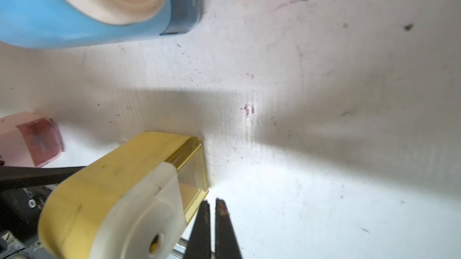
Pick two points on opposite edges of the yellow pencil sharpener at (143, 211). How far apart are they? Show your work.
True size ≈ 7.2 cm
Edges: (79, 170), (180, 235)
Size in pixels = √((180 − 79)² + (235 − 170)²) = 120 px
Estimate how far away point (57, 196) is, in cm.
10.6
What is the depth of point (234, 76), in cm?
11.4
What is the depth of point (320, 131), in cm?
10.4
